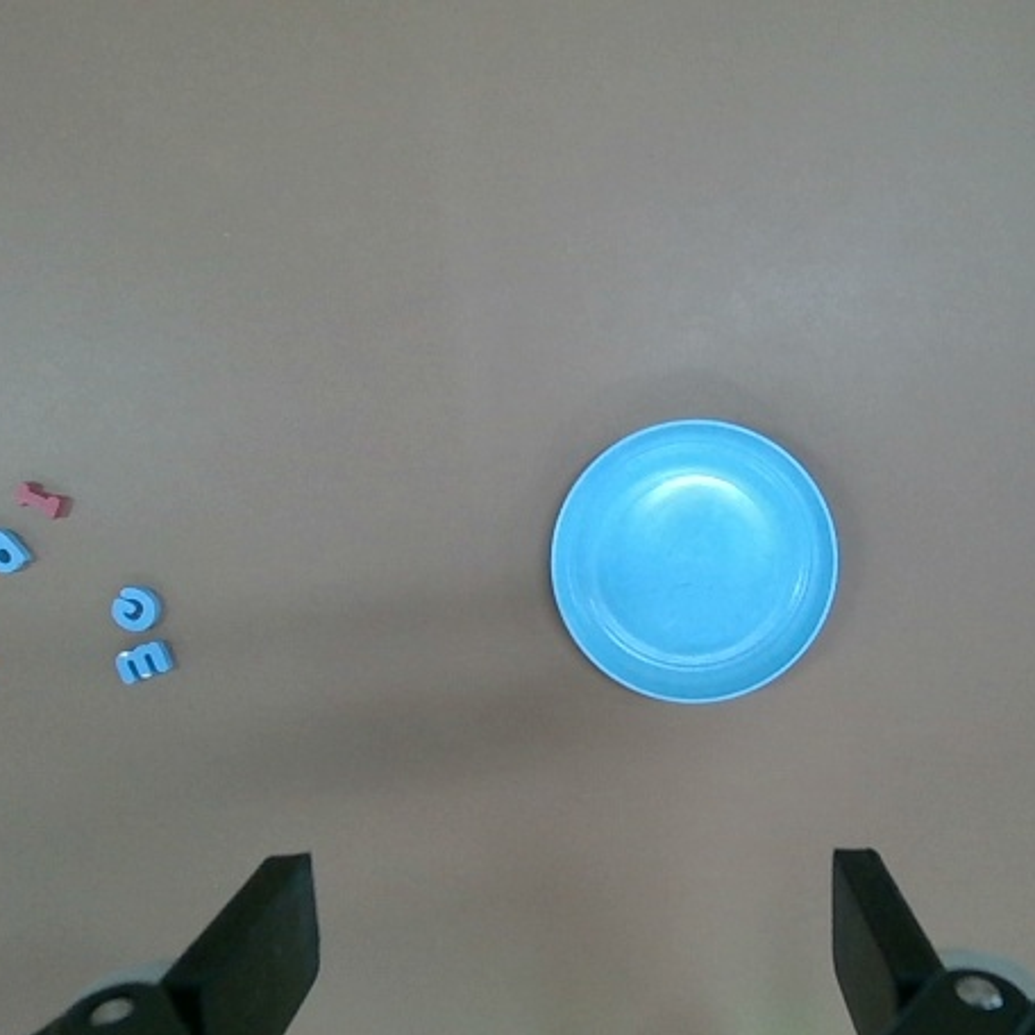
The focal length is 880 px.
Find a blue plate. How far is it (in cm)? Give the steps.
Position in the image: (695, 550)
Edge pixels: (552, 561), (836, 561)
Apparent size = 836 − 552 = 284 px
Actual size ≈ 19.6 cm
Distance from the camera = focal length × actual size / apparent size = 880 × 19.6 / 284 = 60.7 cm
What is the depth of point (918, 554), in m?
0.63
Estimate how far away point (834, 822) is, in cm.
65.4
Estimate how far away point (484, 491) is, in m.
0.63
